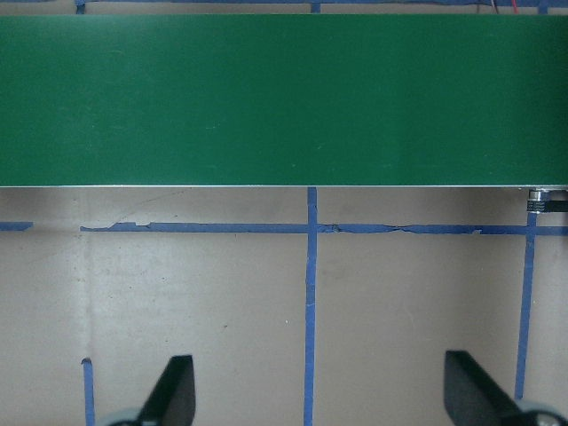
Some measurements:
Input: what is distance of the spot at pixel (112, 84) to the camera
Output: Around 0.363 meters
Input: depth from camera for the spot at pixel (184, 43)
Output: Around 0.361 meters
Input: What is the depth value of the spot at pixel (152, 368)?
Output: Around 0.459 meters
